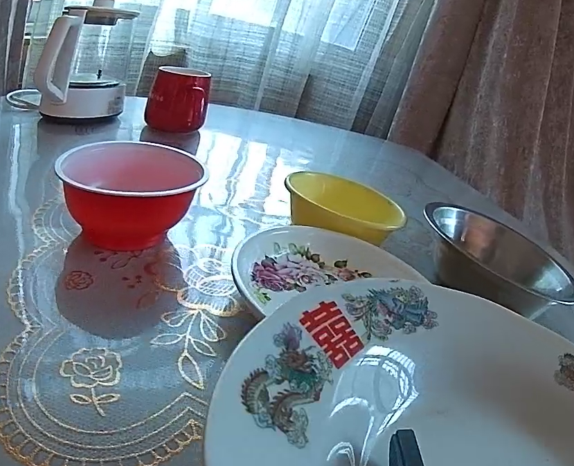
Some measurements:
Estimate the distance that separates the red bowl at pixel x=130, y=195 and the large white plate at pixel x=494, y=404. ~0.23 m
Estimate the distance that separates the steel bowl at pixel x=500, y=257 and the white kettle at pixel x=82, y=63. ~0.97 m
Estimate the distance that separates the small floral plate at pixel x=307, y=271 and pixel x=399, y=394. ~0.18 m
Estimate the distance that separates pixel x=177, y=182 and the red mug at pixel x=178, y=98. ~0.27 m
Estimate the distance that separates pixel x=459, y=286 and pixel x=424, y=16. ~0.99 m
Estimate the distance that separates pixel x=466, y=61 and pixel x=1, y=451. ~1.23 m
